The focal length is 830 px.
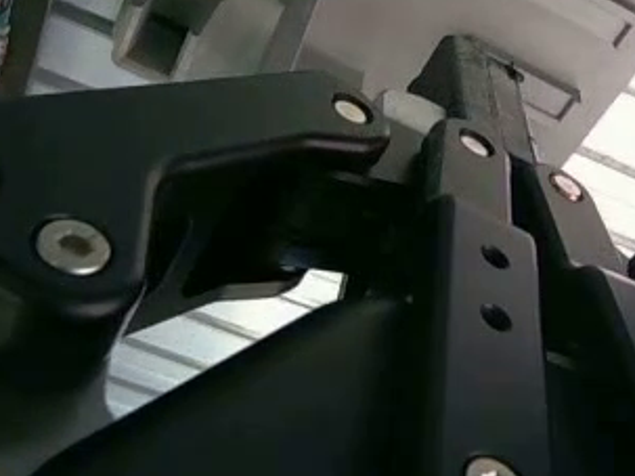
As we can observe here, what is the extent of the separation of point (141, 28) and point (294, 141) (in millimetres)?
266

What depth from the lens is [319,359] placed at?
0.083m

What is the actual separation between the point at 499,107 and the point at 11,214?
95 mm

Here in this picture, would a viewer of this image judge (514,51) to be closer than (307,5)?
No

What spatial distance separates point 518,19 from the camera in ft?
1.135

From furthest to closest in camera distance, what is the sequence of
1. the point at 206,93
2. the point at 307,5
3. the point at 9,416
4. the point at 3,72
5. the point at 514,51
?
the point at 3,72 → the point at 514,51 → the point at 307,5 → the point at 206,93 → the point at 9,416

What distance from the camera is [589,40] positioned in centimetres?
34.7

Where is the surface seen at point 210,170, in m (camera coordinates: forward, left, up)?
(0.099, 0.012, 0.008)

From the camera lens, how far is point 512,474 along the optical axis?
0.070 metres

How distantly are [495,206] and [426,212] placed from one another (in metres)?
0.012

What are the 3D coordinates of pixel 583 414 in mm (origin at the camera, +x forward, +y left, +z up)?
(90, -29, -19)

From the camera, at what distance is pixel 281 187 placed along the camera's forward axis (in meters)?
0.111

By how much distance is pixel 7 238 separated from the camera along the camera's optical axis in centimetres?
7.6

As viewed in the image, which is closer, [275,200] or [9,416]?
[9,416]

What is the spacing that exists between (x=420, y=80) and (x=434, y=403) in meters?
0.103

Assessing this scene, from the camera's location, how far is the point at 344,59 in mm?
371

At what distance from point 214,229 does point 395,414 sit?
0.040 m

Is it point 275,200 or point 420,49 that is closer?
point 275,200

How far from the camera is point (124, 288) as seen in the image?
7.7cm

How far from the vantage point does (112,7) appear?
0.381 metres

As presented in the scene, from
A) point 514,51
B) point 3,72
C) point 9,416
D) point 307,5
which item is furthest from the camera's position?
point 3,72

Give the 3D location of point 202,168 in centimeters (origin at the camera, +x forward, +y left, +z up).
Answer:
(9.7, 1.3, 0.8)

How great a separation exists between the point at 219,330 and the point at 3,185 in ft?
1.410
